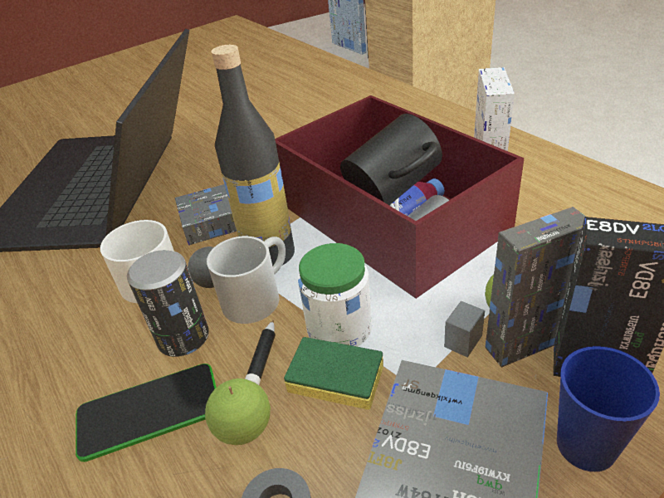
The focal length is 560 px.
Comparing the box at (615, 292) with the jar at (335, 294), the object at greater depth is the jar.
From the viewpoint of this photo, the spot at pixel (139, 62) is 149.5 cm away.
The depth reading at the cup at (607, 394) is 53.2 cm.
